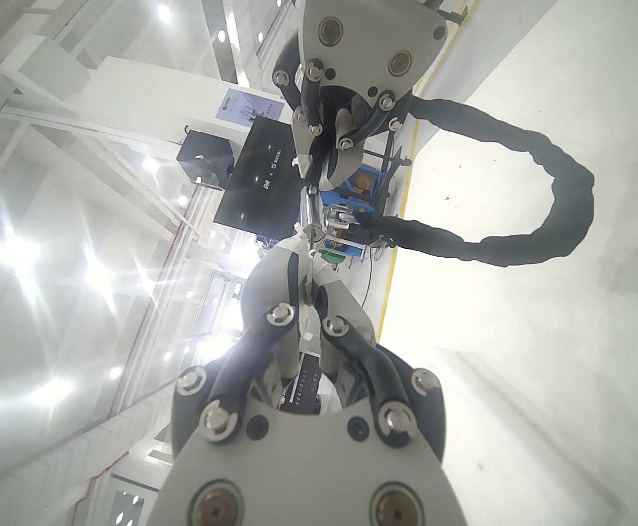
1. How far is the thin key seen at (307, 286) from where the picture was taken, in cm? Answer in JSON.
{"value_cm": 12.0}
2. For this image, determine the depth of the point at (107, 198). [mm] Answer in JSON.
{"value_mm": 4305}
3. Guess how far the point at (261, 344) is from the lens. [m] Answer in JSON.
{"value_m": 0.080}
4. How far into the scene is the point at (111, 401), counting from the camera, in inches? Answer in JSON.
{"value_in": 189.2}
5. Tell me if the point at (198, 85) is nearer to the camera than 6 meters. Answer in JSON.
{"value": true}
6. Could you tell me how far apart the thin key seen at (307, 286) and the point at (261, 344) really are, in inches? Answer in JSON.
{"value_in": 1.8}
